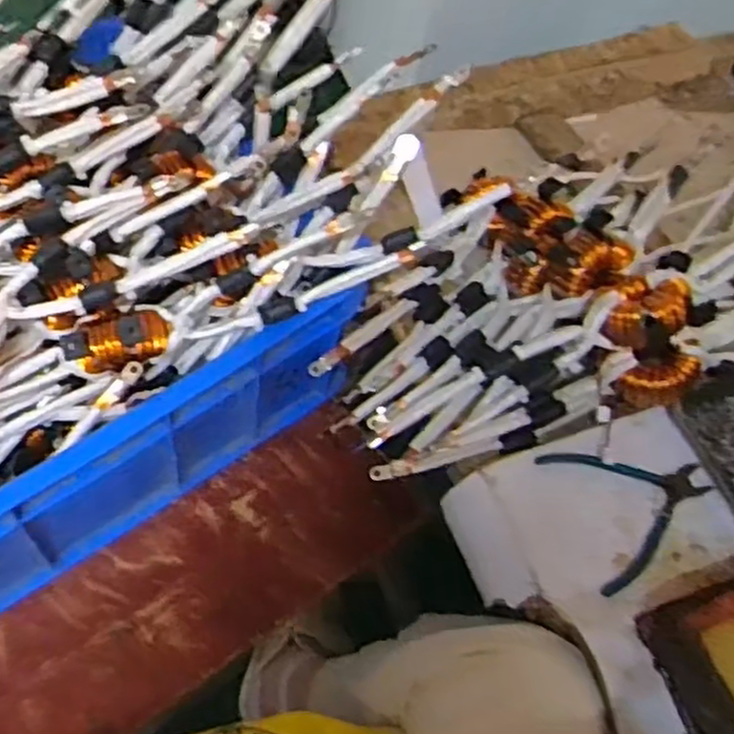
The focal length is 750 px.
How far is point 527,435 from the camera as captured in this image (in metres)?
0.685

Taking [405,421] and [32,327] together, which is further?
[405,421]

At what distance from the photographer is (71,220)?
598 millimetres

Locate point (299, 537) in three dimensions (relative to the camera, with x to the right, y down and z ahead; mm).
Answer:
(-70, 174, 738)

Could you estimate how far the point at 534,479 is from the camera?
66.3cm

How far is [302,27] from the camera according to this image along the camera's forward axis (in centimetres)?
72.8

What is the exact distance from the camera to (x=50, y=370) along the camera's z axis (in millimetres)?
606

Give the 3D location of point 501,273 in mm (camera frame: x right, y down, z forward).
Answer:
(132, -91, 775)

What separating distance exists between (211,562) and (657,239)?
57.6cm

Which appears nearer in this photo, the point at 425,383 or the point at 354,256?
the point at 354,256

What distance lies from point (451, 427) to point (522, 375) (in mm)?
78

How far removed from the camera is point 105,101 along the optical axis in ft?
2.267

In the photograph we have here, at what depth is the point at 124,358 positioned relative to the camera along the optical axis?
0.573m

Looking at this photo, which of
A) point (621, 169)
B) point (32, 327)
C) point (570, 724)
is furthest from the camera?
point (621, 169)

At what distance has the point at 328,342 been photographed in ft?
2.347

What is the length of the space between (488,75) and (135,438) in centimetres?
66.4

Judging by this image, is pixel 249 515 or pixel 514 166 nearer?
pixel 249 515

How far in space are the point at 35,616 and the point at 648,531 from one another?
554 millimetres

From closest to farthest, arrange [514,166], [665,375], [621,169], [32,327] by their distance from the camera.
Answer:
[32,327]
[665,375]
[621,169]
[514,166]

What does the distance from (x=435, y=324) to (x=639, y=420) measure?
0.212m

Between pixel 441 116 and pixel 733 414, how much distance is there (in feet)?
1.607

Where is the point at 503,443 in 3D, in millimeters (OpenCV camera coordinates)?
(122, 72, 690)

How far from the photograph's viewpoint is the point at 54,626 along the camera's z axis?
649 millimetres
